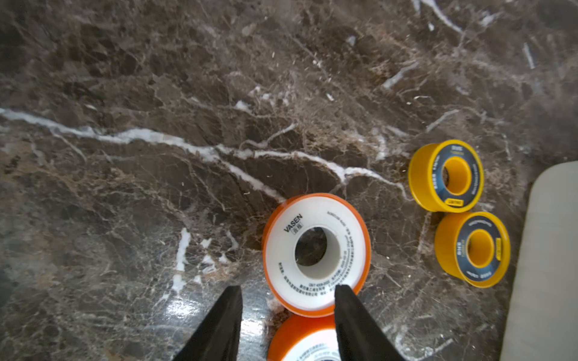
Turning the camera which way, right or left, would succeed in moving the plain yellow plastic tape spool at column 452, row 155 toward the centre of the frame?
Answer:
Right.
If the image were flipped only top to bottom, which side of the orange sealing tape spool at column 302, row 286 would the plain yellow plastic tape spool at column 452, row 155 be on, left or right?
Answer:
Right.
